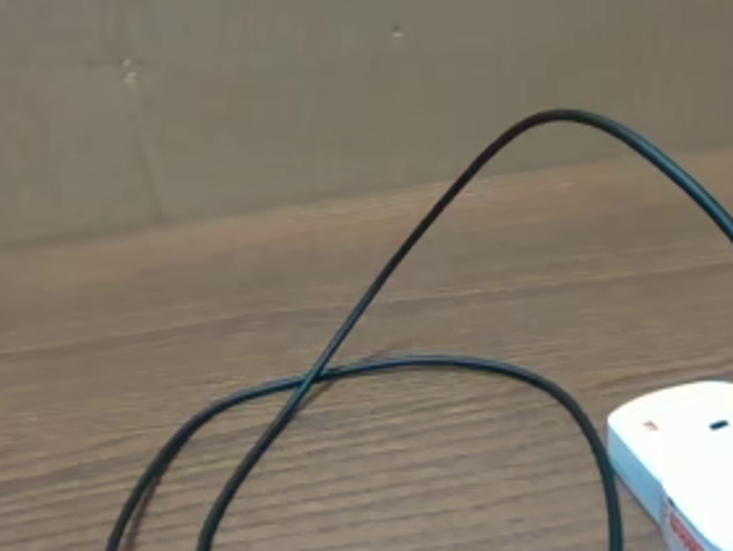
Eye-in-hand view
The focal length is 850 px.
point (x=666, y=77) distance from viewpoint (inches): 23.8
point (x=679, y=515) z-depth (inches): 10.7
point (x=452, y=165) camera depth (inches): 24.9
